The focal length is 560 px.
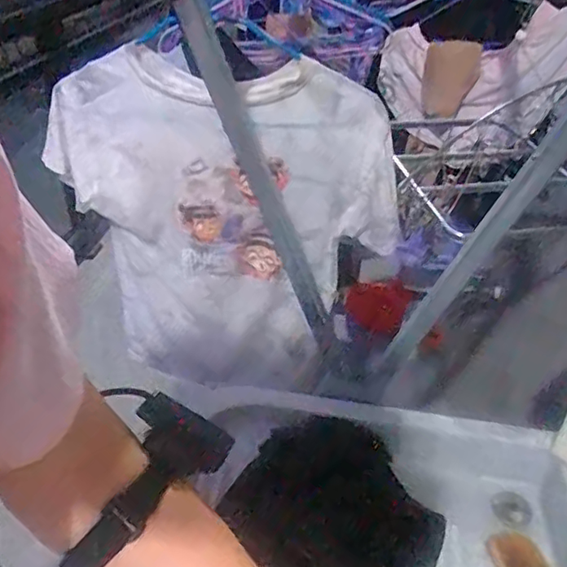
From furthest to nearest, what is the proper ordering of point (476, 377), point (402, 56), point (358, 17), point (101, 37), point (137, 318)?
point (402, 56)
point (358, 17)
point (476, 377)
point (137, 318)
point (101, 37)

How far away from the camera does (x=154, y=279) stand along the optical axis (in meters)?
0.922

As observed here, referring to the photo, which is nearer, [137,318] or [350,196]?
[350,196]

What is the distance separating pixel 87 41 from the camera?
72.0 cm

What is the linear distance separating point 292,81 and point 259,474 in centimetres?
49.7

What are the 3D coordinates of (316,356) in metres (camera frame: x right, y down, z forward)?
(0.056, 0.123, 0.943)

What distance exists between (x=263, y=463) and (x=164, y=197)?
405 millimetres

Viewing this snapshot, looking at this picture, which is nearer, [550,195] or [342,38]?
[550,195]

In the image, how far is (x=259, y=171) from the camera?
57.3cm

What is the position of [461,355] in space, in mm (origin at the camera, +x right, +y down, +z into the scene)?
(378, 153, 1187)

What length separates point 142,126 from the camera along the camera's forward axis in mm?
769

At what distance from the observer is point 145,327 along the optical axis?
1.006 meters

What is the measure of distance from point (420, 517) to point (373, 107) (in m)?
0.507

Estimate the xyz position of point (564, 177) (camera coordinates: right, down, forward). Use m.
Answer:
(0.545, -0.206, 1.082)

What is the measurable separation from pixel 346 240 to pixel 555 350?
19.36 inches

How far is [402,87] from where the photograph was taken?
1628 mm

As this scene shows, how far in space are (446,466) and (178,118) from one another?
1.896ft

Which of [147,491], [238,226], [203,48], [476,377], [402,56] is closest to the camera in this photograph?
[147,491]

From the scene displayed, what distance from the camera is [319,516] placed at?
0.665m

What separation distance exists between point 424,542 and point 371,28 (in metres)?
1.152

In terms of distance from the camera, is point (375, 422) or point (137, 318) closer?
point (375, 422)

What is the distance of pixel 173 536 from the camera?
14.01 inches

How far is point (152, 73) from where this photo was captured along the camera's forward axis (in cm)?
72.4
